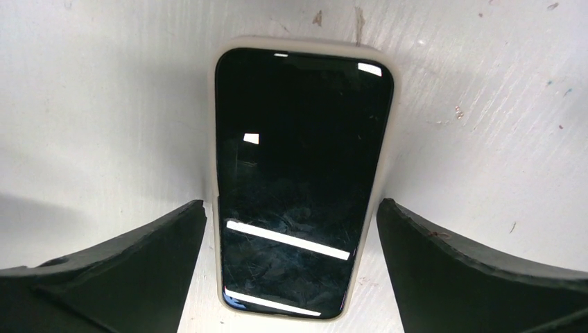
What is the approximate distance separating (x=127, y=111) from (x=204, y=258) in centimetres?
9.0

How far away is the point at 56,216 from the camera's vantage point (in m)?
0.165

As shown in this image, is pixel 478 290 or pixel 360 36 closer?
pixel 478 290

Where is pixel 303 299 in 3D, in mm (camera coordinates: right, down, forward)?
(5, 73, 167)

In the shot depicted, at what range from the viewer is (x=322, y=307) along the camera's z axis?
0.170 m

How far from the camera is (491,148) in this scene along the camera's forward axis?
0.135 metres

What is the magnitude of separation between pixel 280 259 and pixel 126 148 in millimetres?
94

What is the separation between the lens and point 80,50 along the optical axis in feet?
0.411

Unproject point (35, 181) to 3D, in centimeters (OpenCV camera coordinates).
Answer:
(-13.6, 0.6, 15.6)

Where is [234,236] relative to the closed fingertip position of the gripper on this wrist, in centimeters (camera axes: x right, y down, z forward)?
(-2.9, 1.6, 0.1)

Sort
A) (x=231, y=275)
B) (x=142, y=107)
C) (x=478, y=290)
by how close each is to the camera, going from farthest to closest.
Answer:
(x=231, y=275), (x=142, y=107), (x=478, y=290)

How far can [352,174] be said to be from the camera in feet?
0.429

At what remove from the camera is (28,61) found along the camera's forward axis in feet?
0.421

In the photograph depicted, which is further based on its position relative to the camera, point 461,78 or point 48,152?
point 48,152

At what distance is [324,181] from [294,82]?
4.5cm

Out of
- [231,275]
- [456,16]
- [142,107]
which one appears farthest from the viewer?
[231,275]

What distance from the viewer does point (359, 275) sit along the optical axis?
17.3 centimetres

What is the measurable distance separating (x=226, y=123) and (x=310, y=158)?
38 mm

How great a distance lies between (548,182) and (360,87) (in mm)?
106

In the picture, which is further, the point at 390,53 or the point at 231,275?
the point at 231,275

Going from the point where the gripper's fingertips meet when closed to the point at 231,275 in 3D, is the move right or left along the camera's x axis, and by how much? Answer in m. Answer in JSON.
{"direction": "left", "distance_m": 0.033}

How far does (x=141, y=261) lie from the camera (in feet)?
0.286

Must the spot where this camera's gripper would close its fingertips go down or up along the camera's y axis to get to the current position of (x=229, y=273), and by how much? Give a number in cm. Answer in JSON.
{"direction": "down", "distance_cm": 3.9}

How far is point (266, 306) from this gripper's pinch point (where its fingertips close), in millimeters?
66

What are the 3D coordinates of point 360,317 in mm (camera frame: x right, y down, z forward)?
(42, 94, 188)

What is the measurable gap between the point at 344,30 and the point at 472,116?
0.218 ft

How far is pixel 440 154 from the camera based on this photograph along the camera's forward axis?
0.137 meters
